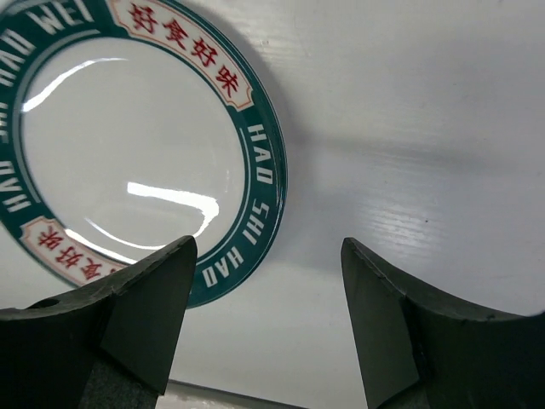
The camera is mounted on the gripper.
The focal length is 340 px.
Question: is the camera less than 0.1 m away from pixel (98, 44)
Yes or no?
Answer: no

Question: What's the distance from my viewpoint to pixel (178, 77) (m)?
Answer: Somewhere near 0.190 m.

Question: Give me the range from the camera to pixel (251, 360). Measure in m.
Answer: Around 0.274 m.

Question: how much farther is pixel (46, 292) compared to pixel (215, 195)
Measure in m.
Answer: by 0.059 m

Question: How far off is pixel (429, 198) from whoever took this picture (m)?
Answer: 0.204 m, roughly.

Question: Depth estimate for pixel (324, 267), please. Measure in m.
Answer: The depth is 0.232 m.

